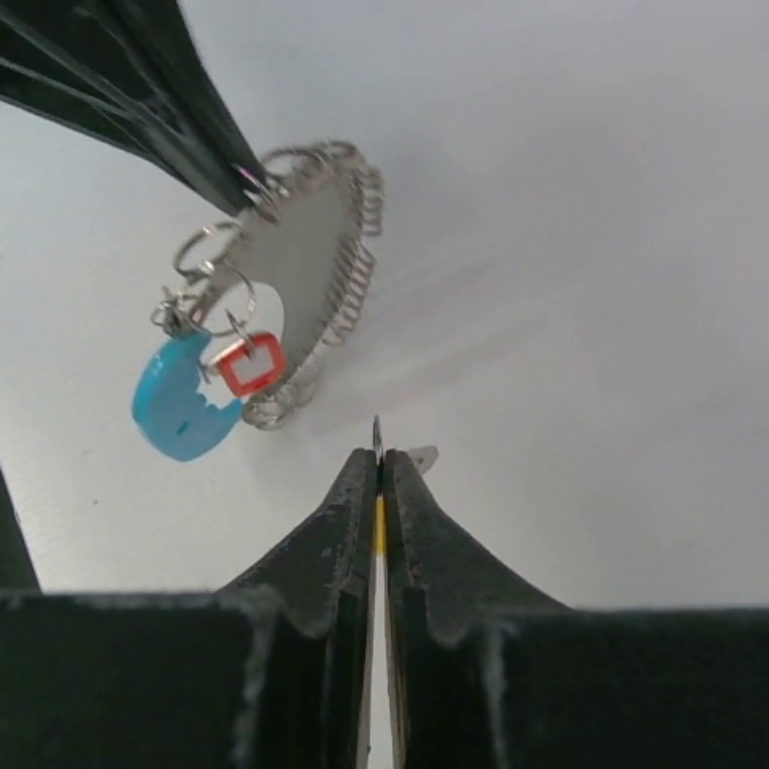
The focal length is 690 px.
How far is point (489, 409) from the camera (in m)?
0.368
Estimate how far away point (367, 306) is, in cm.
37.7
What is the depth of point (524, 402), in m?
0.371
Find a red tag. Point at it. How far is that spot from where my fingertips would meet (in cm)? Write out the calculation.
Where the fingertips would meet: pixel (378, 464), depth: about 14.9 cm
Red tag: pixel (250, 362), depth: about 24.2 cm
Forward = object depth - fingertip depth = 24.2 - 14.9 = 9.3 cm
Right of the fingertips: about -4.6 cm
Down from the fingertips: about -2.5 cm
Distance = sqrt(forward^2 + right^2 + down^2) = sqrt(9.3^2 + (-4.6)^2 + (-2.5)^2) = 10.7 cm
